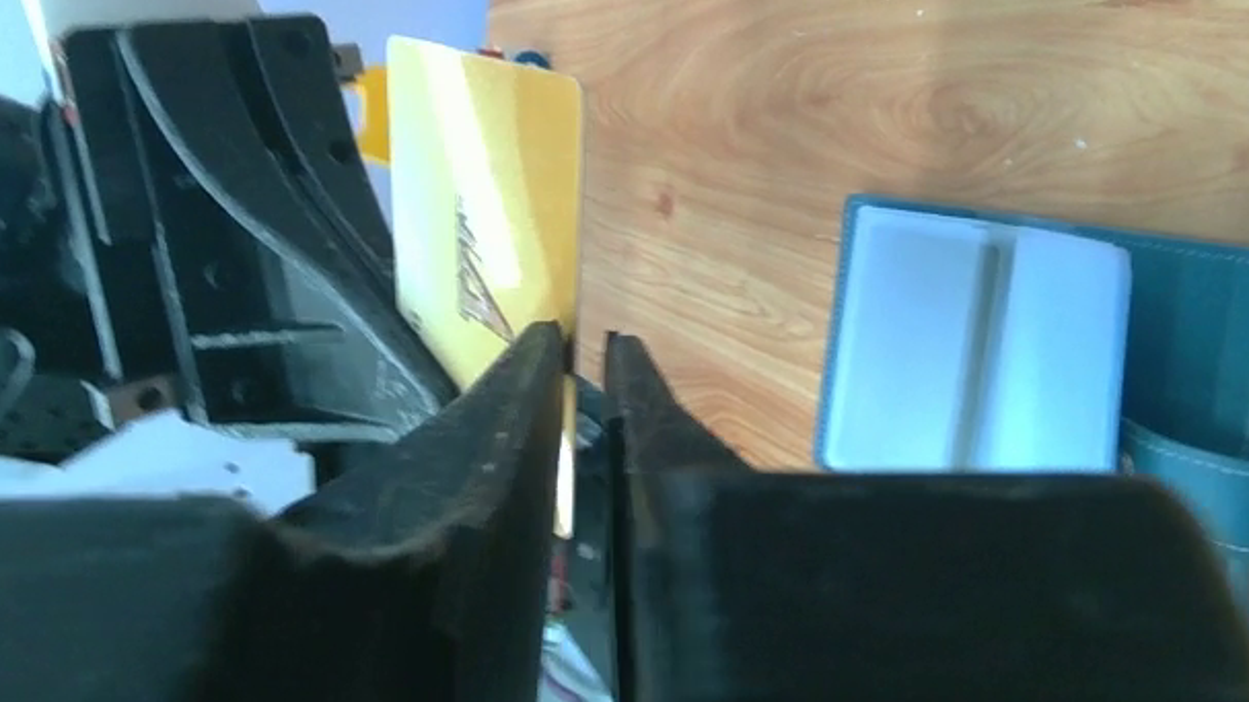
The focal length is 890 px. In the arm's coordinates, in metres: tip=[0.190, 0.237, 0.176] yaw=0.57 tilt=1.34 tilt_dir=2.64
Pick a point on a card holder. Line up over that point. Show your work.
Card holder: at (1217, 295)
Spot straight below the gripper: (1090, 348)
Error right in the picture ≈ 0.019 m
Error up in the picture ≈ 0.011 m
Picture right, in the arm's axes = (cos(yaw), sin(yaw)) = (cos(0.57), sin(0.57)) = (0.842, 0.540)
Picture up, in the arm's axes = (-sin(yaw), cos(yaw)) = (-0.540, 0.842)
Move = error right × picture right + error up × picture up = 0.019 × (0.842, 0.540) + 0.011 × (-0.540, 0.842) = (0.010, 0.020) m
New position = tip + move = (0.190, 0.237) + (0.010, 0.020) = (0.200, 0.257) m
Length of the move = √(0.010² + 0.020²) = 0.022 m
Lined up already (within 0.02 m)? 0.022 ≥ 0.02, so no
